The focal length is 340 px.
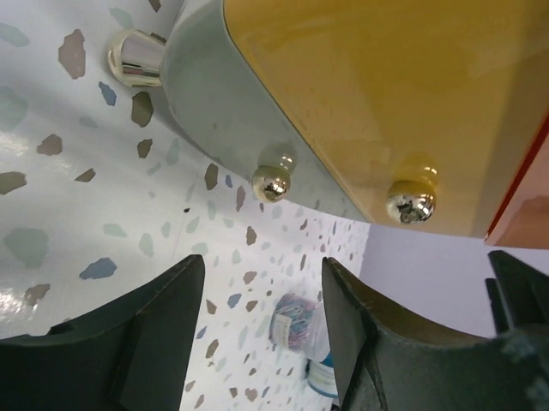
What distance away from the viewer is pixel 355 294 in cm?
9.8

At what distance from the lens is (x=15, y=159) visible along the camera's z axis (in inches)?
5.27

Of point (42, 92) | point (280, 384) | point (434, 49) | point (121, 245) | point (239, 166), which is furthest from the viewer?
point (280, 384)

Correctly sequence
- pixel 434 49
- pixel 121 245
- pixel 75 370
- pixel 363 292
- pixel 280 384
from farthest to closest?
1. pixel 280 384
2. pixel 121 245
3. pixel 363 292
4. pixel 434 49
5. pixel 75 370

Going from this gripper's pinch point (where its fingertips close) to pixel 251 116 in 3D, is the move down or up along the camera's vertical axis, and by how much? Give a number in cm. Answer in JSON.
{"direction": "up", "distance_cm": 6.1}

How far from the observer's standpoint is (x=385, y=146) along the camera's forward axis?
12.7 cm

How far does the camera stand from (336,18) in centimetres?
7.7

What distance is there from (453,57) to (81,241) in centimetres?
17.0

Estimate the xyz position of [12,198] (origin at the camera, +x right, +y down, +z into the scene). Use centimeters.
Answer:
(-10.9, -0.4, 13.5)

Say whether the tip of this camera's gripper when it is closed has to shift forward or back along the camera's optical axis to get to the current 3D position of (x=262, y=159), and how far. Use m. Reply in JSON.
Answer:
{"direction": "forward", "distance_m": 0.032}

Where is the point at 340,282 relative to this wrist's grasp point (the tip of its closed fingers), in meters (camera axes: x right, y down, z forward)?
(0.028, 0.000, -0.039)

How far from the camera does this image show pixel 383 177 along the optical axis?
0.16 m

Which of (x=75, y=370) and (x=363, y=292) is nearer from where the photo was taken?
(x=75, y=370)

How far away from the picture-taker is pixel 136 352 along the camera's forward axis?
7.7 centimetres

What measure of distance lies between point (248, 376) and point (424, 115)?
30.9 centimetres

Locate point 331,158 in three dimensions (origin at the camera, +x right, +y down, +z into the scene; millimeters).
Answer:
(24, -23, 153)

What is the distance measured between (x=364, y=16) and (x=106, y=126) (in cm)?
13.9

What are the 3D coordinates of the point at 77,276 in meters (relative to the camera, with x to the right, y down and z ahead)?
(-0.100, 0.033, 0.163)

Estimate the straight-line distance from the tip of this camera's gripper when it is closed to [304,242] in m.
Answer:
0.26

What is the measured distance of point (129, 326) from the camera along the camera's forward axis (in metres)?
0.07

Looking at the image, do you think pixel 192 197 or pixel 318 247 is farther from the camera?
pixel 318 247

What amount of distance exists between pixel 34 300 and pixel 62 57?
4.23 inches

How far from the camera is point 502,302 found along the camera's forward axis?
301 millimetres

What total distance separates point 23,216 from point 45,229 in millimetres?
11

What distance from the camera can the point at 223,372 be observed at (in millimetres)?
289

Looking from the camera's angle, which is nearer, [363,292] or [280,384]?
[363,292]

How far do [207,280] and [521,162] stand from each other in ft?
0.68
